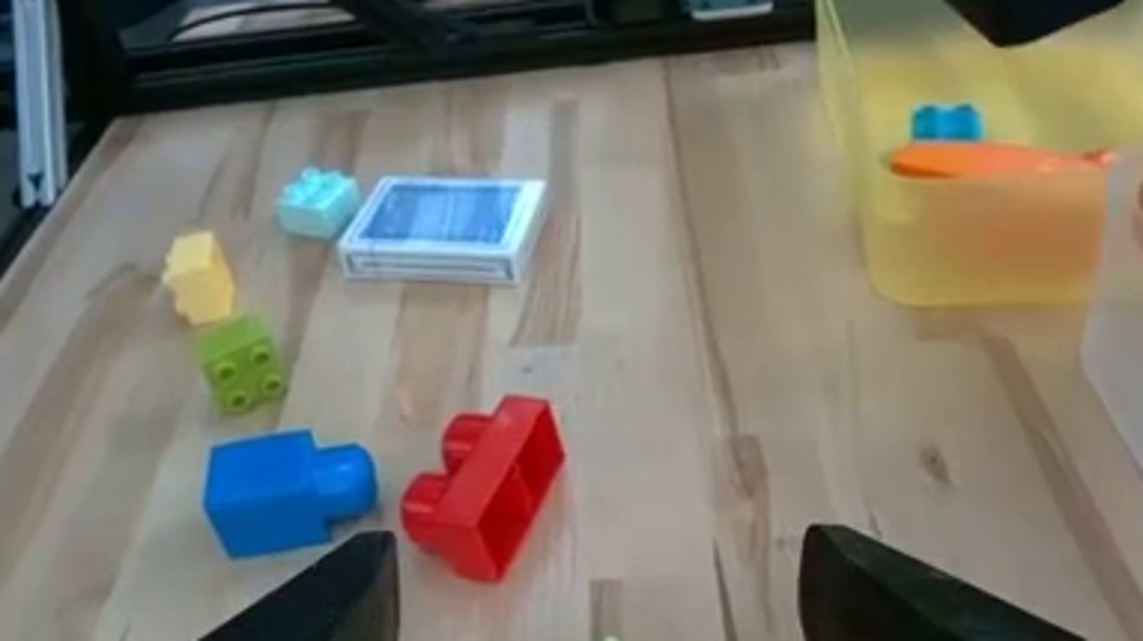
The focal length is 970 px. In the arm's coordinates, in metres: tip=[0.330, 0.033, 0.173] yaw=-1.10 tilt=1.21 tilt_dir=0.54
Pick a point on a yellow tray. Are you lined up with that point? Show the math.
Yellow tray: at (983, 242)
Going straight down, the gripper lands: below the image
Gap right in the image ≈ 0.153 m
Gap up in the image ≈ 0.278 m
Image right, in the arm's axes = (cos(yaw), sin(yaw)) = (cos(-1.10), sin(-1.10)) = (0.454, -0.891)
Image up, in the arm's axes = (-sin(yaw), cos(yaw)) = (0.891, 0.454)
Move = gap right × image right + gap up × image up = 0.153 × (0.454, -0.891) + 0.278 × (0.891, 0.454) = (0.317, -0.010) m
New position = tip + move = (0.330, 0.033) + (0.317, -0.010) = (0.647, 0.023) m
Length of the move = √(0.317² + (-0.010)²) = 0.317 m
Lined up (within 0.02 m)? 0.317 ≥ 0.02, so no
